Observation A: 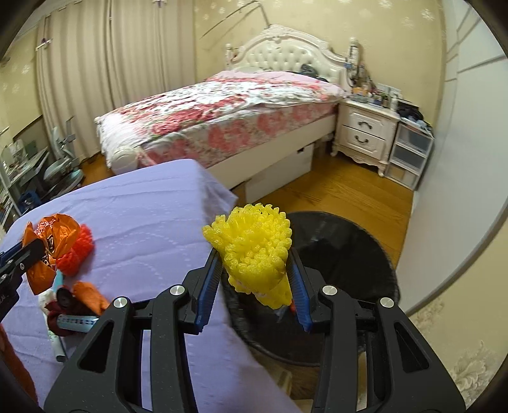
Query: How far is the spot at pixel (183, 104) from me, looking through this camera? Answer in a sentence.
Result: The camera is 85.3 centimeters from the spot at pixel (183, 104).
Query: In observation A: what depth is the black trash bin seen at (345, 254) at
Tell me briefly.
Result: Somewhere near 32.9 centimeters.
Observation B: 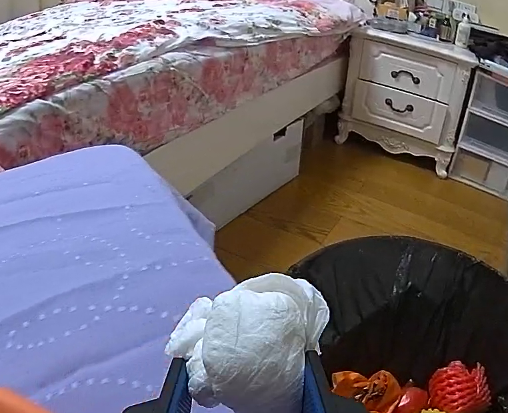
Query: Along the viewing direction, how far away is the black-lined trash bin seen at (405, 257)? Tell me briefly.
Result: Close to 37.1 centimeters.
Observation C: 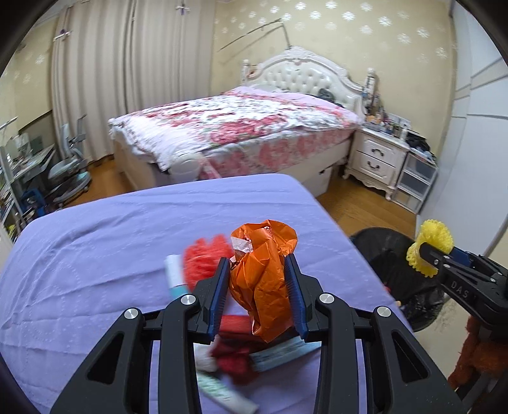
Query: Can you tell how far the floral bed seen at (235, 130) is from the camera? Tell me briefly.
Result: Around 68.1 centimeters.
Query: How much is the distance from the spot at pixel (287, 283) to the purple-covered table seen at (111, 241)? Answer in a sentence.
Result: It's about 28.1 centimeters.
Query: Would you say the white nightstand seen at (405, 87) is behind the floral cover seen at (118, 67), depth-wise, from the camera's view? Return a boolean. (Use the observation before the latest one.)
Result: True
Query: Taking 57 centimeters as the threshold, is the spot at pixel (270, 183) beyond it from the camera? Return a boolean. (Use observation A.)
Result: True
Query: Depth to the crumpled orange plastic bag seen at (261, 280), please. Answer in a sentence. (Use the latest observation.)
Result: I'd say 10.1 centimeters.
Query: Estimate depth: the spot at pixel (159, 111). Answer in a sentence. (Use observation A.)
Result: It's about 80.8 centimeters away.
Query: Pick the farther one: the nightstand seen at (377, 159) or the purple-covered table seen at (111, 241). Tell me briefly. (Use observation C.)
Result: The nightstand, I'd say.
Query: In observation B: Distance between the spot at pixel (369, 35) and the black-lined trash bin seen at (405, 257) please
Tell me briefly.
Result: Approximately 142.2 centimeters.
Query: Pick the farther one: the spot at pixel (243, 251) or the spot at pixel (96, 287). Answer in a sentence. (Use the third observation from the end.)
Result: It would be the spot at pixel (96, 287).
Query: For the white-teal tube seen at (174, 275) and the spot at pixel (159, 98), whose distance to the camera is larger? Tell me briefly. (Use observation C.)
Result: The spot at pixel (159, 98), I'd say.
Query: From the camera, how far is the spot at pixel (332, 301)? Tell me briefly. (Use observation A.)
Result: About 6.6 centimeters from the camera.
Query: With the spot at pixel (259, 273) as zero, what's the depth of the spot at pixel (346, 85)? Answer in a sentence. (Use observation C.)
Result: The spot at pixel (346, 85) sits 147.8 centimeters further back.
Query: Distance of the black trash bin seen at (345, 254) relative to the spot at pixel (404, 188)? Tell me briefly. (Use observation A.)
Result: Estimated: 150.1 centimeters.
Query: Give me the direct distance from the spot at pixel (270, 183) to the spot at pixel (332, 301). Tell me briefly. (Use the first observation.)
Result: About 117.6 centimeters, straight-line.
